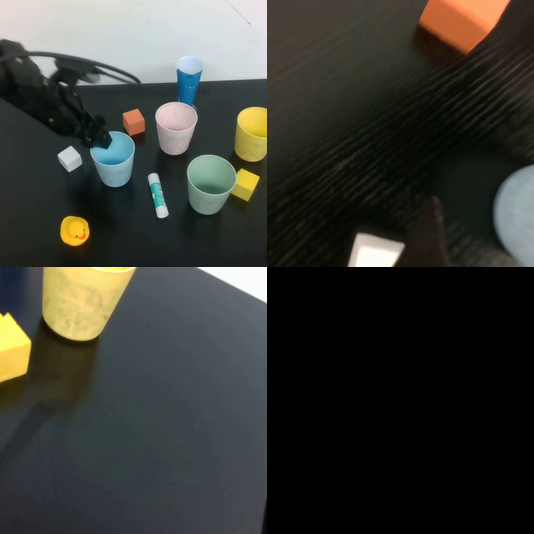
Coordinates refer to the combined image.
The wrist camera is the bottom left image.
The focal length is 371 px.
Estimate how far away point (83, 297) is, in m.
0.324
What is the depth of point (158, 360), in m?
0.390
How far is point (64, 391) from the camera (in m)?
0.315
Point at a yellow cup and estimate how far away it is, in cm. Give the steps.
Position in the image: (83, 297)
Opposite edges: (42, 304), (117, 304)
Size in the image = 117 − 42 = 75 px
Actual size ≈ 7.1 cm
Distance = focal length × actual size / size in the image = 371 × 7.1 / 75 = 35.1 cm
